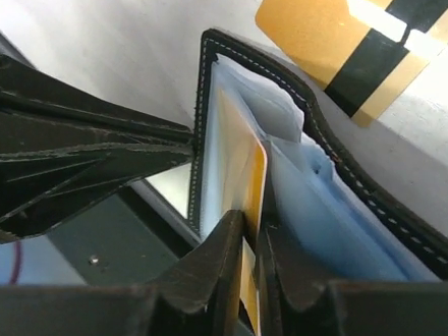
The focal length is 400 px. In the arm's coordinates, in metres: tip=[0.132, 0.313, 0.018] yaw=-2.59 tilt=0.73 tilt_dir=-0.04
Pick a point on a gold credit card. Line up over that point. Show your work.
Gold credit card: pixel (247, 165)
Going straight down, the gripper lands at: (278, 197)
Gap right in the picture ≈ -0.005 m
Gap up in the picture ≈ 0.018 m
Picture right, in the arm's axes = (cos(yaw), sin(yaw)) = (cos(-2.59), sin(-2.59)) = (-0.852, -0.524)
Picture up, in the arm's axes = (-sin(yaw), cos(yaw)) = (0.524, -0.852)
Move = gap right * picture right + gap up * picture up = -0.005 * (-0.852, -0.524) + 0.018 * (0.524, -0.852) = (0.014, -0.013) m
Goal = tip + move = (0.132, 0.313) + (0.014, -0.013) = (0.146, 0.300) m
Length of the move = sqrt(0.014^2 + (-0.013)^2) = 0.019 m
Already lined up (within 0.02 m)? 0.019 < 0.02, so yes
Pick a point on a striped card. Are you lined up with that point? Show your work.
Striped card: pixel (392, 7)
Going straight down, the gripper lands at: (278, 197)
Gap right in the picture ≈ 0.035 m
Gap up in the picture ≈ 0.075 m
Picture right, in the arm's axes = (cos(yaw), sin(yaw)) = (cos(-2.59), sin(-2.59)) = (-0.852, -0.524)
Picture up, in the arm's axes = (-sin(yaw), cos(yaw)) = (0.524, -0.852)
Move = gap right * picture right + gap up * picture up = 0.035 * (-0.852, -0.524) + 0.075 * (0.524, -0.852) = (0.009, -0.082) m
Goal = tip + move = (0.132, 0.313) + (0.009, -0.082) = (0.141, 0.231) m
Length of the move = sqrt(0.009^2 + (-0.082)^2) = 0.082 m
Lined up (within 0.02 m)? 0.082 >= 0.02, so no
